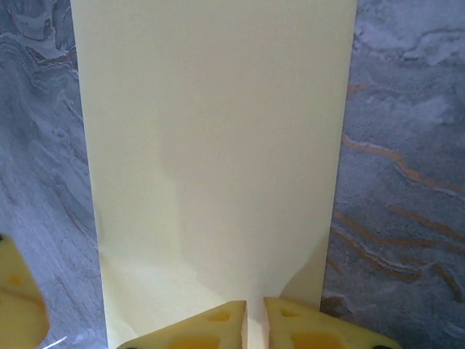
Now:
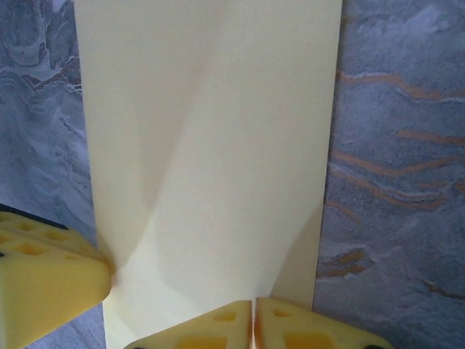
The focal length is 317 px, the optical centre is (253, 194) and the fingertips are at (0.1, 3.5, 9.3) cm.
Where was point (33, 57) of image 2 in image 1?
[38, 31]
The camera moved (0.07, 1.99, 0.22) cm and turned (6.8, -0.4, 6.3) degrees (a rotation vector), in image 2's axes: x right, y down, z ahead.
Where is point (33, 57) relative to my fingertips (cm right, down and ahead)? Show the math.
In image 1: (38, 31)
Lens distortion: small
Without the rotation = (38, 31) rotated by (-6.8, 0.4, -6.3) degrees = (37, 99)
Parallax in y = 99 − 57 = 42 px
Pixels from centre = 99 − 194 = -95 px
Depth = (focal length × move down − pixels from centre × move ahead) / parallax = (317 × 1.99 − (-95) × 0.22) / 42 = (630.83 − (-20.9)) / 42 = 651.73 / 42 = 15.5 cm
Right of the camera ≈ -10.9 cm
Down from the camera ≈ -6.8 cm
From the fingertips = (right, down, depth) − fingertips = (-10.9, -6.8, 15.5) − (0.1, 3.5, 9.3) = (-11.0, -10.3, 6.2) cm
Would closing now pinch that exact spot? no
